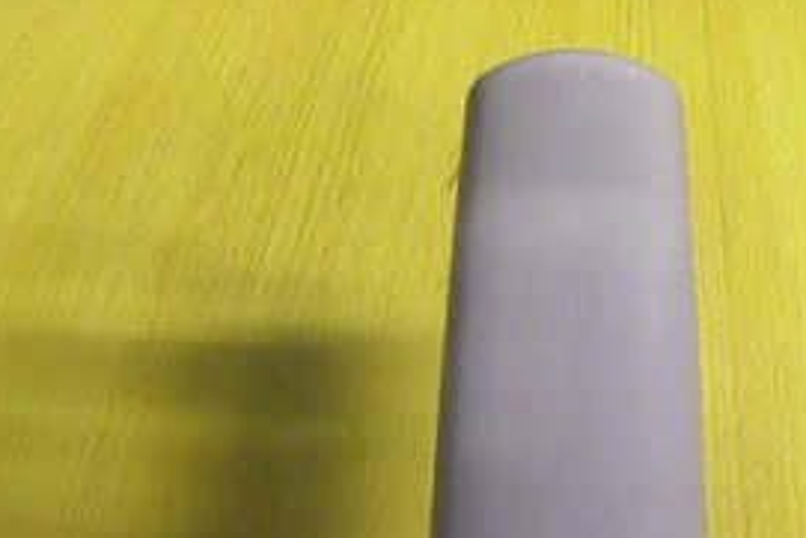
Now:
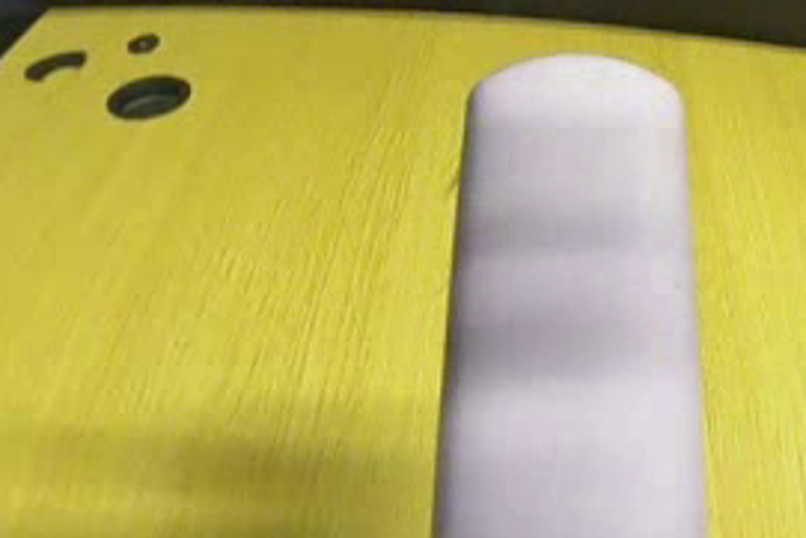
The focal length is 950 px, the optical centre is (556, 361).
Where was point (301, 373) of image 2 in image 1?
[288, 181]
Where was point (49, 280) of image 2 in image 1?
[28, 91]
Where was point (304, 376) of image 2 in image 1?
[291, 184]
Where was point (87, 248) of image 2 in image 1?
[71, 57]
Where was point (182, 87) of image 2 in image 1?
out of view
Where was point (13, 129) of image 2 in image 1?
out of view
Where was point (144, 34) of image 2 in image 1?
out of view
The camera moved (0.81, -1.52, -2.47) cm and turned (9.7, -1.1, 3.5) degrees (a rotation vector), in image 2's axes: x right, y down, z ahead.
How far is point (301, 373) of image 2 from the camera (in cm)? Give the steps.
Match in image 1: (288, 181)
Lens distortion: too large to triangulate
Depth ≈ 38.2 cm
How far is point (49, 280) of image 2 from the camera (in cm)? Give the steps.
Match in image 1: (28, 91)
Lens distortion: too large to triangulate
Depth ≈ 40.9 cm
